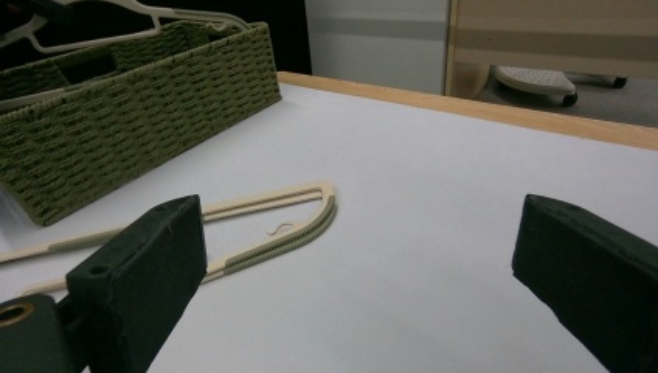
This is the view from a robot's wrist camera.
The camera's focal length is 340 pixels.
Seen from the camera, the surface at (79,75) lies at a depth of 57 cm.
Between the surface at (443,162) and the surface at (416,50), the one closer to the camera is the surface at (443,162).
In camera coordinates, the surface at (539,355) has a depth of 20 cm.
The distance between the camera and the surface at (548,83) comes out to 161 cm.
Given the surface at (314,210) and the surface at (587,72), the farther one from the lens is the surface at (587,72).
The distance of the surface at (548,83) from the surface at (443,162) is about 162 cm.
